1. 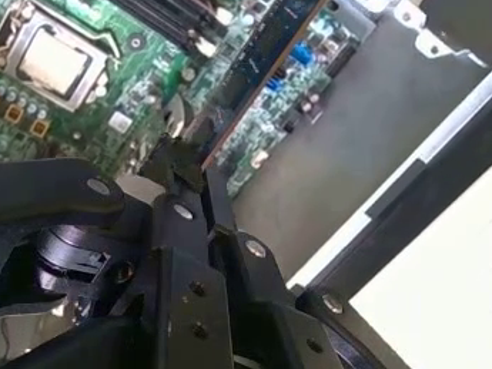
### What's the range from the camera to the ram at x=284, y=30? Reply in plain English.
About 15.0 centimetres.

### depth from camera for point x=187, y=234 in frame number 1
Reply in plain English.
I'd estimate 11.8 centimetres.

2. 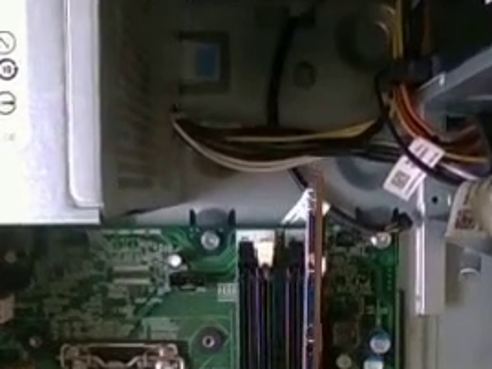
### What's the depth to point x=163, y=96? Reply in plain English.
It's about 27.1 centimetres away.

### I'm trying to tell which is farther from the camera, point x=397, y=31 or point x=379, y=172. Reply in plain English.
Point x=379, y=172 is the farther one.

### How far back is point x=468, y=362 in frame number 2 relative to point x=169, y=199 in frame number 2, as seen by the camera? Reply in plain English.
Roughly 4.3 centimetres farther from the camera.

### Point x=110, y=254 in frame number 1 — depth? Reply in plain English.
It's 11.0 centimetres away.

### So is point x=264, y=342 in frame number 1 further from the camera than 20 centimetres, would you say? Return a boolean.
false

